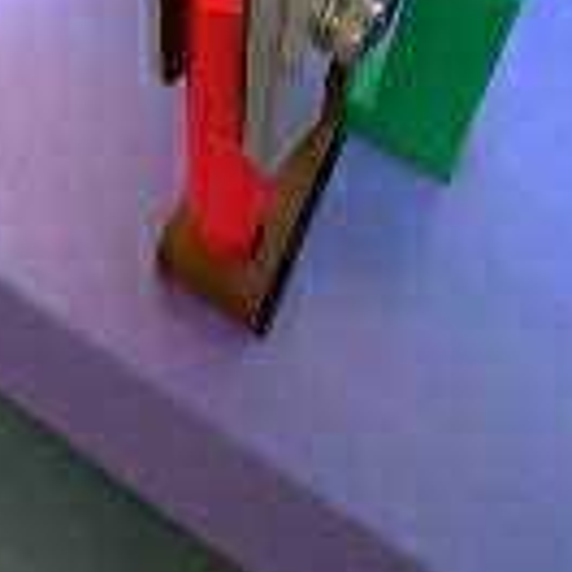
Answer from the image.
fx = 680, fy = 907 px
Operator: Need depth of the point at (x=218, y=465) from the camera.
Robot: Approx. 17.7 centimetres
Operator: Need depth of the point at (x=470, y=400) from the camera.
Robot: Approx. 19.0 centimetres
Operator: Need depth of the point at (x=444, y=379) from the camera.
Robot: Approx. 19.1 centimetres
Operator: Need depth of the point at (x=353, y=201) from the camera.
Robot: Approx. 21.6 centimetres
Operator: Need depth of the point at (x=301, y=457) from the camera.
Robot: Approx. 17.0 centimetres
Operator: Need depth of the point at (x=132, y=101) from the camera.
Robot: Approx. 21.4 centimetres
